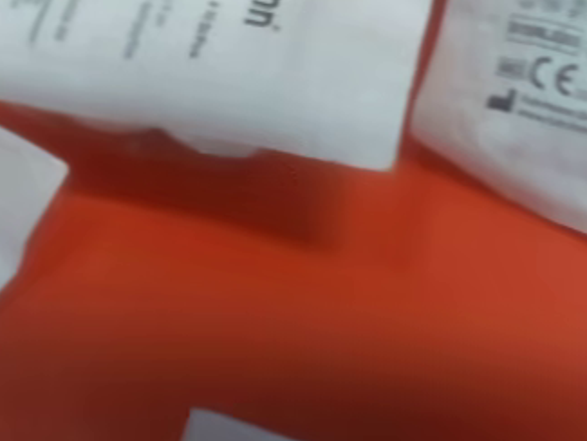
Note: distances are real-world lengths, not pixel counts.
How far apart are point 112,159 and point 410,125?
5.3 cm

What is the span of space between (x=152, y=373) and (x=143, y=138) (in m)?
0.046

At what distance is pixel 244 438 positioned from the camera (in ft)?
0.506

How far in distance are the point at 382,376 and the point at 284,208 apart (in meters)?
0.035

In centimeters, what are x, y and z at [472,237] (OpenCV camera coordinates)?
(3.0, 0.3, 18.4)

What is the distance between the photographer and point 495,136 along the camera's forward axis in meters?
0.183

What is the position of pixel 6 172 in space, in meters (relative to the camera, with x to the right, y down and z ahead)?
(-0.047, -0.008, 0.184)

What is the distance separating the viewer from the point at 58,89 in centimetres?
17.5

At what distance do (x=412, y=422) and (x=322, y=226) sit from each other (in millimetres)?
38

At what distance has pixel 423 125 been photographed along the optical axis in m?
0.189

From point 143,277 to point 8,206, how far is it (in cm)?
2.5

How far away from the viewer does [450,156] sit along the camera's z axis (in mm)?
190

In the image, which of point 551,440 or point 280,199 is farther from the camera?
point 280,199

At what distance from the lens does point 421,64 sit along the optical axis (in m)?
0.190

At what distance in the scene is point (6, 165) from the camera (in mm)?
184

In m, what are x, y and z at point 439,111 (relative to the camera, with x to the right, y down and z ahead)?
(0.025, -0.018, 0.186)

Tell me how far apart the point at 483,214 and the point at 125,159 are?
0.208 ft

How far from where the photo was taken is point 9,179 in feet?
0.602

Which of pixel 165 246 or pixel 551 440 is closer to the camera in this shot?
pixel 551 440

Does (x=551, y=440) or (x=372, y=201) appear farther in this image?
(x=372, y=201)

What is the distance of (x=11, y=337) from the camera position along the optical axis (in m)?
0.177
